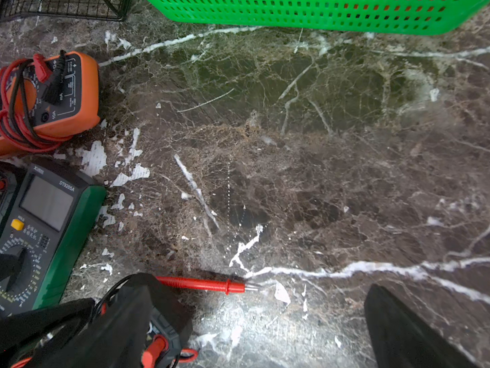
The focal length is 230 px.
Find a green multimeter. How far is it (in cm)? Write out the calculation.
Position in the image: (58, 199)
Edge pixels: (3, 231), (75, 261)
Span in pixels = sqrt((75 - 3)**2 + (261 - 231)**2) = 78 px
Real span ~ 8.2 cm
Depth = focal length * real span / span in pixels = 230 * 8.2 / 78 = 24.2 cm
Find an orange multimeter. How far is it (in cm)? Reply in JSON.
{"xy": [65, 117], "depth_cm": 22.7}
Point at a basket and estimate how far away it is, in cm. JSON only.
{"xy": [412, 0], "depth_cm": 16.1}
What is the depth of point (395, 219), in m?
0.191
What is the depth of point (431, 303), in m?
0.178
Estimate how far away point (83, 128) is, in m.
0.239
